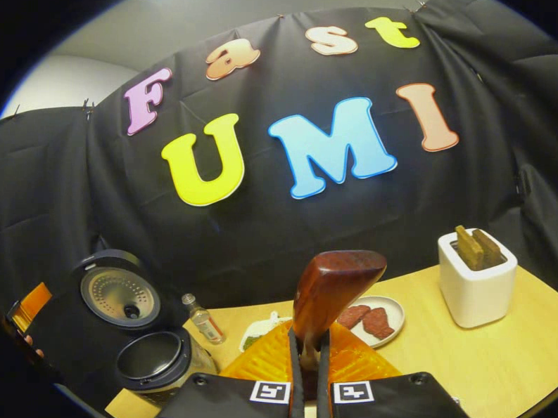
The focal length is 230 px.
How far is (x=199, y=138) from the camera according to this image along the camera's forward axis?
848 mm

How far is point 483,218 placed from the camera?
0.649 meters

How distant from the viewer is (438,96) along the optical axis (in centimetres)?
62.7

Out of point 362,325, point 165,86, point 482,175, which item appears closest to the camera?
point 362,325

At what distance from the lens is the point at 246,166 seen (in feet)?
2.669

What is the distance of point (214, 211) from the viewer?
0.858m

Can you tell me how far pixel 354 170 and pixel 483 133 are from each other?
648 mm

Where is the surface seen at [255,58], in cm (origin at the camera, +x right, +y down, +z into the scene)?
(-13.5, -74.7, 76.0)

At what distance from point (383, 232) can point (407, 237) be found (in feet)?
0.340

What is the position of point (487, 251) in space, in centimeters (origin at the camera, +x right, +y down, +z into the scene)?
(39.2, 8.6, 27.8)

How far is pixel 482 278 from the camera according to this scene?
24.6 cm

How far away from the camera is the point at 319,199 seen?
0.783 metres

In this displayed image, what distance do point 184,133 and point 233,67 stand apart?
395 mm

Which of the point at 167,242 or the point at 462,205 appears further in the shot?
the point at 167,242

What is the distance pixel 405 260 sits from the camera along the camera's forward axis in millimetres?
753

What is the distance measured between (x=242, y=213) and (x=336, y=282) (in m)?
0.784

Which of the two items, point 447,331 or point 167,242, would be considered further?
point 167,242

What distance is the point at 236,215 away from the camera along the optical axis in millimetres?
847

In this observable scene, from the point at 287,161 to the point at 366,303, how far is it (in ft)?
1.946

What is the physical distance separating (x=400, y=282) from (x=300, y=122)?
2.325 ft

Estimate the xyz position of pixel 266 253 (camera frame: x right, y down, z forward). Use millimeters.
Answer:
(-51, 197, 855)

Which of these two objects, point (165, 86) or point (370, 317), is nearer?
point (370, 317)

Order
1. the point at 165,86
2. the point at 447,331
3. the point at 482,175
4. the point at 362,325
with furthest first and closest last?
the point at 165,86 > the point at 482,175 > the point at 362,325 > the point at 447,331
